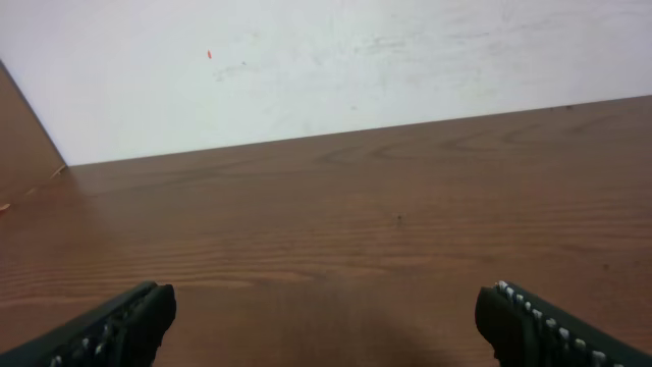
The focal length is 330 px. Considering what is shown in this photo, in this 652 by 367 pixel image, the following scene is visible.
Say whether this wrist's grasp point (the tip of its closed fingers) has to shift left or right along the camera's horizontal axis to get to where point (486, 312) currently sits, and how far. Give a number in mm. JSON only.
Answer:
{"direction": "right", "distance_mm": 45}

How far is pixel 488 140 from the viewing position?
20.22 inches

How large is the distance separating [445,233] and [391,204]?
0.257 feet

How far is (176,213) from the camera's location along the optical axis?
452mm

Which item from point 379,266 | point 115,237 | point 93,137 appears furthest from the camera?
point 93,137

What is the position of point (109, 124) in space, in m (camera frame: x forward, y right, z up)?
(0.604, -0.402, 0.109)

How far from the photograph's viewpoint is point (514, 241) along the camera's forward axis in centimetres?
32.9

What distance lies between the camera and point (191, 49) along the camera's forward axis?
53.8 cm

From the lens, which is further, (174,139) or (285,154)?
(174,139)

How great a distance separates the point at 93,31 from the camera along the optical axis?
1.723 feet

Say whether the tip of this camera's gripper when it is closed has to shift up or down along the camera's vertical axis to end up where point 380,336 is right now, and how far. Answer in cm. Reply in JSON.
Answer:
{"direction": "down", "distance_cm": 8.8}

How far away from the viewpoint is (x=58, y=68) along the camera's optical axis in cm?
55.4

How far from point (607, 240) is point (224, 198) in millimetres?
444

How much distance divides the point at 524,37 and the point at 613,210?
32.1 centimetres

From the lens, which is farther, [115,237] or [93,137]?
[93,137]

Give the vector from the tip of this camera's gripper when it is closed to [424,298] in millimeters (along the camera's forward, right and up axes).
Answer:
(192, 85, -66)

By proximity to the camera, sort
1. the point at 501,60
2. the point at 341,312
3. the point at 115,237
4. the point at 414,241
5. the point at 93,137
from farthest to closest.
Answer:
the point at 93,137, the point at 501,60, the point at 115,237, the point at 414,241, the point at 341,312

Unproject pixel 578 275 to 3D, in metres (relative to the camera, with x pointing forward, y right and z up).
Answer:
(0.285, 0.217, -0.080)

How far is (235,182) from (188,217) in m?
0.090

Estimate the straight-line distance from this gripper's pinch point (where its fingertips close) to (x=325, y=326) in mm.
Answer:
200

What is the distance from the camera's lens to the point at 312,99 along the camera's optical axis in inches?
22.78

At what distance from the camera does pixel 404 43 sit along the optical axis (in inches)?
20.96

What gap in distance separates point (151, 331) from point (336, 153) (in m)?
0.468

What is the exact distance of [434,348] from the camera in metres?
0.248

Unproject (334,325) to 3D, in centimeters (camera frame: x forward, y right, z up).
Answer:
(27.5, 0.5, -11.8)

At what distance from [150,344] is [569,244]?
362mm

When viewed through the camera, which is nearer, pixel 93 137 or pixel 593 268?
pixel 593 268
